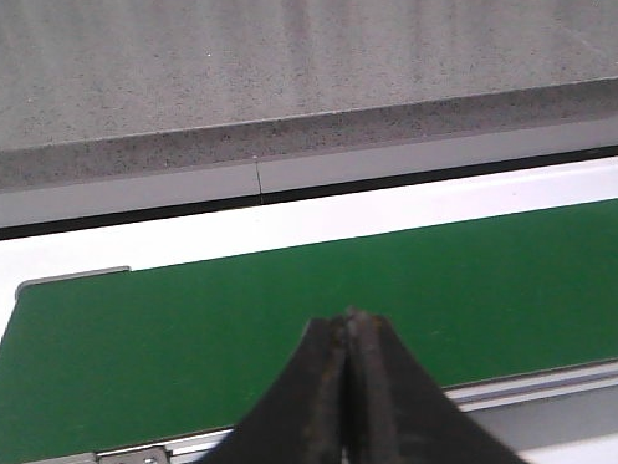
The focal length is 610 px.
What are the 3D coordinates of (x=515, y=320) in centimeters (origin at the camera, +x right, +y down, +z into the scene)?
(12.8, 5.5, 37.3)

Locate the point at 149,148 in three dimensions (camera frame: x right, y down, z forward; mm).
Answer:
(-147, -77, 574)

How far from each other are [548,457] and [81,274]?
337mm

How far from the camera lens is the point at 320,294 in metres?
0.410

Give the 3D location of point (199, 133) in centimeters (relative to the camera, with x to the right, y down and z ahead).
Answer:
(-10.1, -9.1, 57.0)

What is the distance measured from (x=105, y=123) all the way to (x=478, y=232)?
0.363 meters

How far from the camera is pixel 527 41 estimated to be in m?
0.673

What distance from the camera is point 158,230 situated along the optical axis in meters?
0.607

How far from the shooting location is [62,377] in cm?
37.4

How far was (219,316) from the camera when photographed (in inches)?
15.84

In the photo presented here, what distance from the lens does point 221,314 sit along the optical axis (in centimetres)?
40.4

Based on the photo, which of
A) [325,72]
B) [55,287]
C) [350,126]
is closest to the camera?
[55,287]

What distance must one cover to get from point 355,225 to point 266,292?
0.190 m

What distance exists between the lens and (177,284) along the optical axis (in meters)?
0.432

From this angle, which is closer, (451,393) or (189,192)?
(451,393)

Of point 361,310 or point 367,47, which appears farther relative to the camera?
point 367,47

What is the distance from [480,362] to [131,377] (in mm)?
204

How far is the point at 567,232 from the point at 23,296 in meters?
0.387

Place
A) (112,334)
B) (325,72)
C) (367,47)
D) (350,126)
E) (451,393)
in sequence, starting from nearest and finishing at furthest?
(451,393) → (112,334) → (350,126) → (325,72) → (367,47)

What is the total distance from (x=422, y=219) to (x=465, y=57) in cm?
19.9

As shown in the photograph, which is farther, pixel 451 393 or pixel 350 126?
pixel 350 126

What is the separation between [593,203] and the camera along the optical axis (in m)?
0.459

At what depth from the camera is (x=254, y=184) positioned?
0.622m
